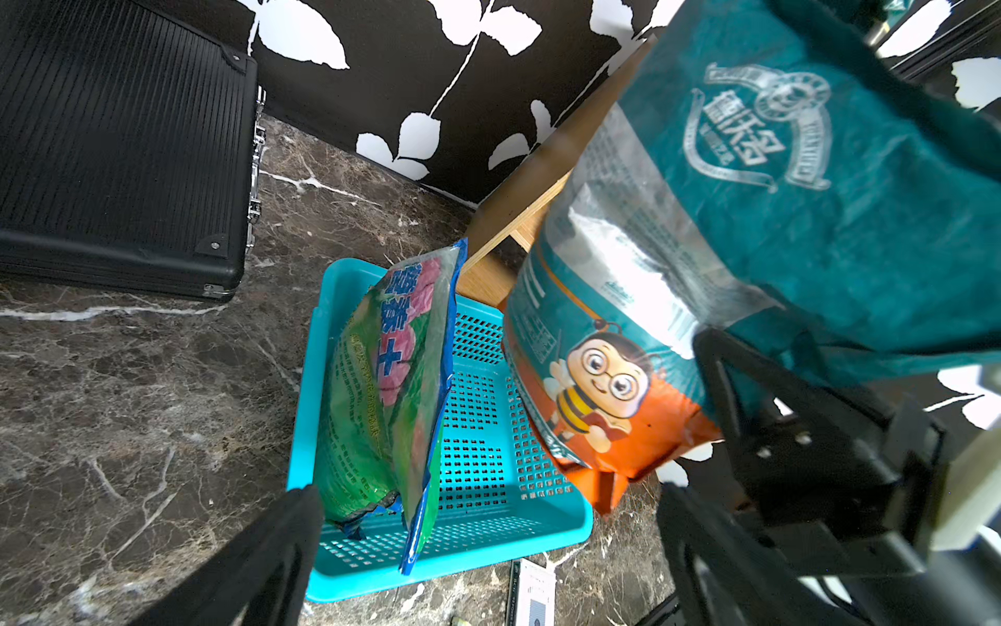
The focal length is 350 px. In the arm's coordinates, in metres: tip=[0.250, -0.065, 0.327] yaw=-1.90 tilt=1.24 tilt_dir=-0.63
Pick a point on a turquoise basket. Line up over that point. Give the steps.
Turquoise basket: at (512, 512)
Spot straight below the gripper: (241, 565)
Gap right in the image ≈ 0.294 m
Gap up in the image ≈ 0.064 m
Image right, in the arm's axes = (cos(yaw), sin(yaw)) = (cos(-1.90), sin(-1.90)) = (-0.323, -0.946)
Image up, in the arm's axes = (-sin(yaw), cos(yaw)) = (0.946, -0.323)
Move = gap right × image right + gap up × image up = 0.294 × (-0.323, -0.946) + 0.064 × (0.946, -0.323) = (-0.034, -0.299) m
New position = tip + move = (0.250, -0.065) + (-0.034, -0.299) = (0.216, -0.364) m
Distance to move = √((-0.034)² + (-0.299)²) = 0.301 m
Lined up before the move (within 0.02 m)? 0.301 ≥ 0.02, so no
